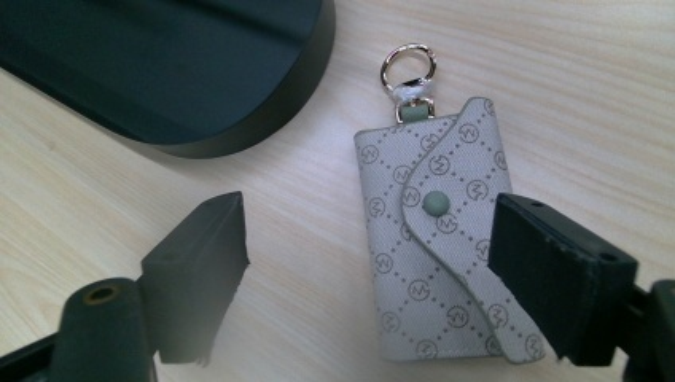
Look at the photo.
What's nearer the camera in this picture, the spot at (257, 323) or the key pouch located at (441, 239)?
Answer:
key pouch located at (441, 239)
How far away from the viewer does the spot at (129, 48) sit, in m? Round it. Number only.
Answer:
0.22
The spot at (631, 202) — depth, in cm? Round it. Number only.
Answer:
15
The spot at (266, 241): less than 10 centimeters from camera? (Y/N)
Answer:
N
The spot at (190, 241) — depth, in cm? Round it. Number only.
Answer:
7
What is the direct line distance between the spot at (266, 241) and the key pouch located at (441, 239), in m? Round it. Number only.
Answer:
0.09
